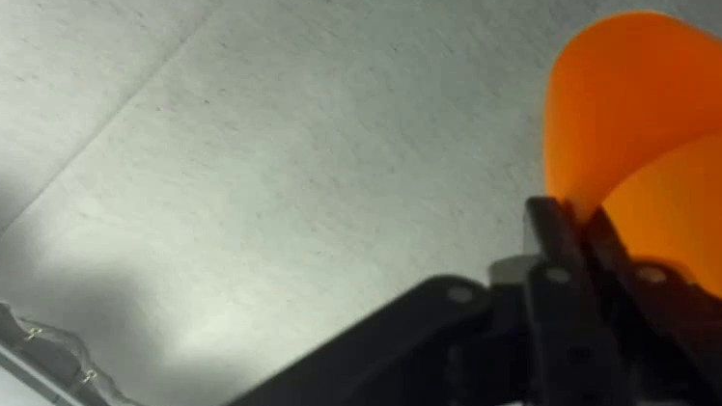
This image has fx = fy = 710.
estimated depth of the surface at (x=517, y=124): 110.6 cm
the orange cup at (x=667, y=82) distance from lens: 14.9 cm
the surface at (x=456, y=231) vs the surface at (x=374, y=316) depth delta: 110.5 cm
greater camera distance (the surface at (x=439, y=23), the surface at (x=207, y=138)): The surface at (x=207, y=138)
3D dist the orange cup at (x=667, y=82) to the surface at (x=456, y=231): 107.7 cm
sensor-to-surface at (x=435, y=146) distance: 115.7 cm
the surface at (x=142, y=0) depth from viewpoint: 117.9 cm
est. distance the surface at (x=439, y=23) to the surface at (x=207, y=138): 45.7 cm
